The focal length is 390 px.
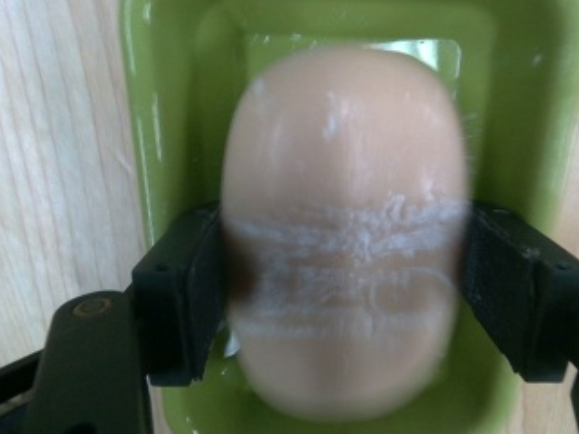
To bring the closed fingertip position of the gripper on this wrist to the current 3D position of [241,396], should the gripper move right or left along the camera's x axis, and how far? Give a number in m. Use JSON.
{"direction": "left", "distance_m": 0.030}

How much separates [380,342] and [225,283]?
0.033m

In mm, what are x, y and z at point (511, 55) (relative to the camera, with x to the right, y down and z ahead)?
(49, -36, 82)

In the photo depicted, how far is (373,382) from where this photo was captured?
7.6cm

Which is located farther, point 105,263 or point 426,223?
point 105,263

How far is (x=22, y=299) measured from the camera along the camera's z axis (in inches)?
5.11

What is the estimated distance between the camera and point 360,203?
68 millimetres

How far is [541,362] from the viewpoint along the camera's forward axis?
0.220 feet

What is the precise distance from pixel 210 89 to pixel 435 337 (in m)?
0.072

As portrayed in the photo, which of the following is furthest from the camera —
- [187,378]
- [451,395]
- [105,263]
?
[105,263]

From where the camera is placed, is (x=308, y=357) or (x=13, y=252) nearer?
(x=308, y=357)

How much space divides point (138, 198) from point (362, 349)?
8.0 centimetres

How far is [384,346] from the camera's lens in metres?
0.075

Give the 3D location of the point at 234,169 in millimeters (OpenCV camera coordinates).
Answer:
(-10, -9, 73)

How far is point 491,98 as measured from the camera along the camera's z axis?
90 millimetres

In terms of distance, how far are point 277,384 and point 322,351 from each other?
0.013 meters

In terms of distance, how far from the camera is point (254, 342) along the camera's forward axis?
80 millimetres

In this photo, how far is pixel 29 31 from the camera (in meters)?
0.107

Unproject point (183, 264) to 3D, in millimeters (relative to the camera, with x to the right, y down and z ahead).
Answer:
(-17, 8, 65)

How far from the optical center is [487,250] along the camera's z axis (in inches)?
2.97

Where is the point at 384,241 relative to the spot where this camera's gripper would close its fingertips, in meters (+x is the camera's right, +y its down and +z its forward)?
(-0.001, -0.002, -0.041)

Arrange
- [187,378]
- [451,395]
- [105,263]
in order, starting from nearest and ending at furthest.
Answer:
1. [187,378]
2. [451,395]
3. [105,263]

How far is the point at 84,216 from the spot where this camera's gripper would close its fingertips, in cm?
8.0

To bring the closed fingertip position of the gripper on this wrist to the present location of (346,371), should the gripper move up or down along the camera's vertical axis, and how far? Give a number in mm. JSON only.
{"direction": "down", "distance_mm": 24}

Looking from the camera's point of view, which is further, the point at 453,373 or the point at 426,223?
the point at 453,373

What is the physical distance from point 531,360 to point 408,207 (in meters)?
0.036
